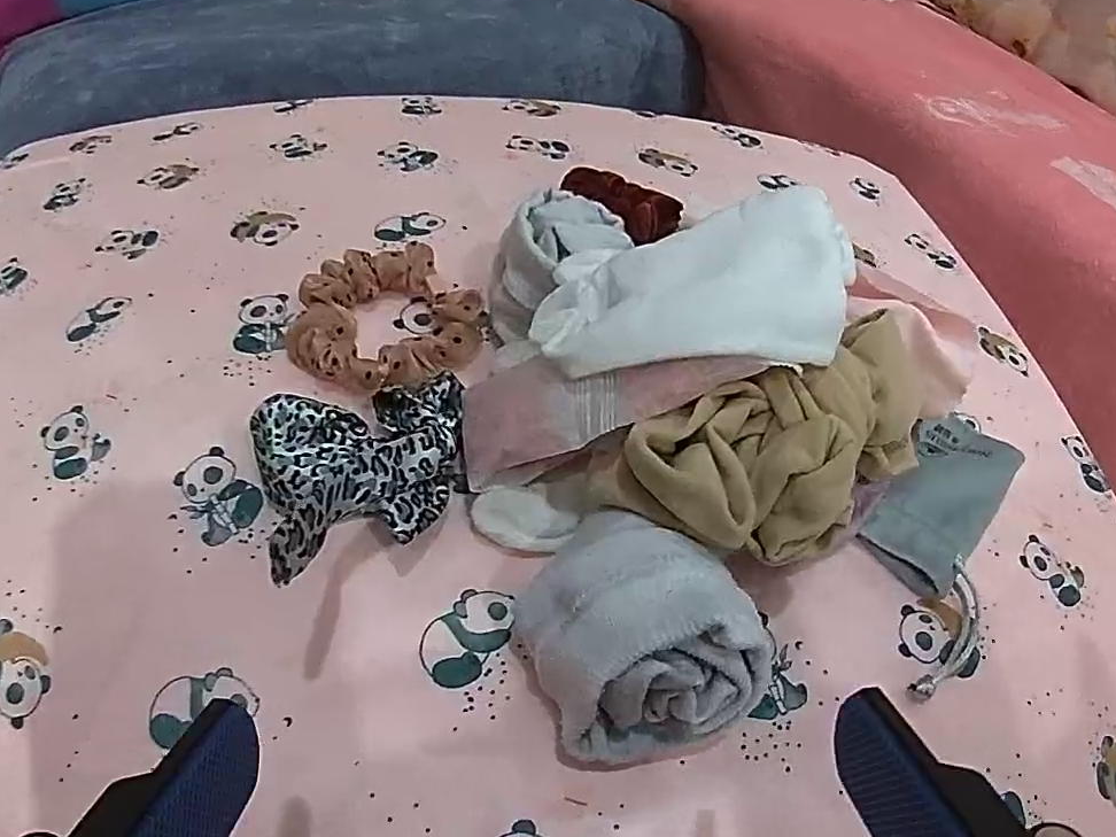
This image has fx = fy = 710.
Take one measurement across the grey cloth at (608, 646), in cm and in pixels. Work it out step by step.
True size ~ 5.3 cm
Edges: (538, 682), (736, 583)
Size in pixels = sqrt((736 - 538)**2 + (682 - 583)**2) = 221 px
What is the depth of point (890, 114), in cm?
46.6
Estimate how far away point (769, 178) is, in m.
0.381
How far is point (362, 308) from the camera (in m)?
0.265
